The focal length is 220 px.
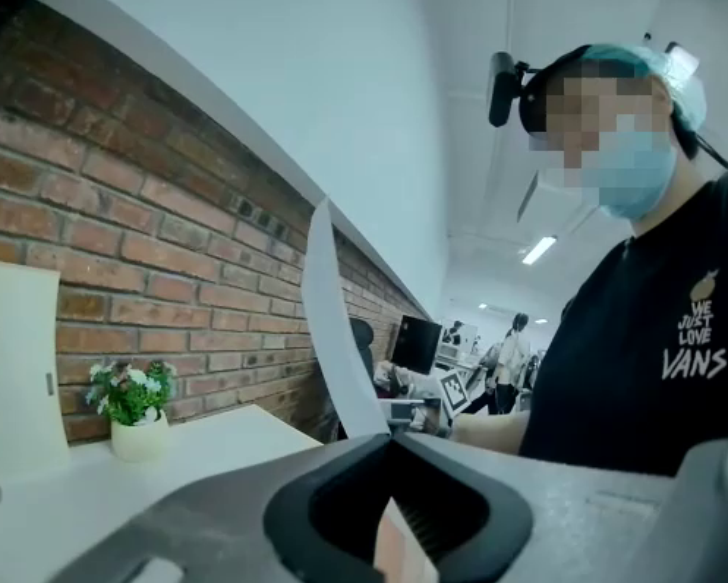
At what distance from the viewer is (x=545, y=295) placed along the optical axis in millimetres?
3972

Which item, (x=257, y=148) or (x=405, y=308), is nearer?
(x=257, y=148)

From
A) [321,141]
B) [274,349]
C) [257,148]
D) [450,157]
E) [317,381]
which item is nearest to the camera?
[257,148]

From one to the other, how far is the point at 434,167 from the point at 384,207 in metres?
1.05

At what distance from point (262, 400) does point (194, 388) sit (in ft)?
0.93

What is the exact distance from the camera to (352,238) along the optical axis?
0.94 m

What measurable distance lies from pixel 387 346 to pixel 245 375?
5.037ft

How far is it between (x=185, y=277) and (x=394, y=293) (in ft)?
5.24

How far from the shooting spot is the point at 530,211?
7.337 feet

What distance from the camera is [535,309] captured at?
3.75 m

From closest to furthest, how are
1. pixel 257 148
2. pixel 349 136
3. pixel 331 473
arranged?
1. pixel 331 473
2. pixel 257 148
3. pixel 349 136

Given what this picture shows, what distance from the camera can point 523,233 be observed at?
2.88 metres

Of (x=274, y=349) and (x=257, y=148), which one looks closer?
(x=257, y=148)

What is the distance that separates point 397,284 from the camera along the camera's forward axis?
1686mm

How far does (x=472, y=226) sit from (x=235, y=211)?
3.75 meters

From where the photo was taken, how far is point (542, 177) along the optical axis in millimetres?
1761

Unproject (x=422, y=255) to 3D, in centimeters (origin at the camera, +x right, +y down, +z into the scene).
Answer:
(52.8, -33.4, 196.6)

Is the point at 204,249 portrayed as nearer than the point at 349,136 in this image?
Yes

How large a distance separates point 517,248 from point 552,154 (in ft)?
6.39

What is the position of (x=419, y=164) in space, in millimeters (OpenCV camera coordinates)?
(342, -825, 1317)

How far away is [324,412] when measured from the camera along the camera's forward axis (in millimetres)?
1113

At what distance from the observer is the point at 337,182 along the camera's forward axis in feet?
2.09

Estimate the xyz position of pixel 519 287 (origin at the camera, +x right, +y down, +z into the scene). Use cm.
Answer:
(331.4, -15.3, 410.3)
